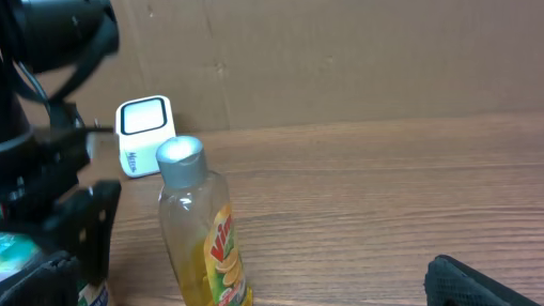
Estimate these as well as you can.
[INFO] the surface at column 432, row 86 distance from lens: 571 mm.
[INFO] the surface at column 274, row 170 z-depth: 498 mm.
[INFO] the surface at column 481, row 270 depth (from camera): 306 mm.
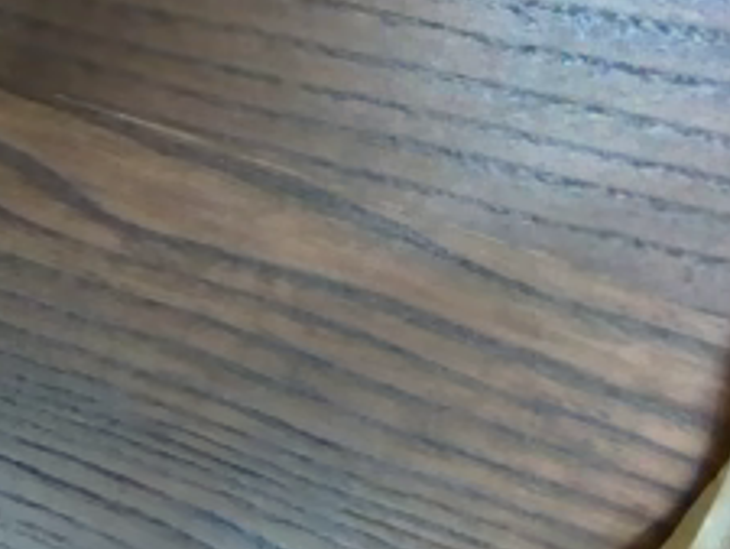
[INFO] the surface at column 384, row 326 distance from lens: 160 mm.
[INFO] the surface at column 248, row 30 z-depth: 147 mm.
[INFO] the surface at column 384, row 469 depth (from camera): 166 mm.
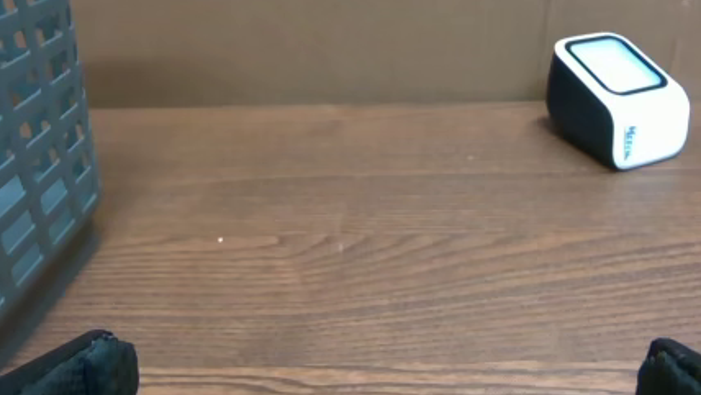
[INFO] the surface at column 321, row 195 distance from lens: 458 mm.
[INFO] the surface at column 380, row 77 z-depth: 617 mm.
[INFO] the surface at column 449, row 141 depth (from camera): 528 mm.
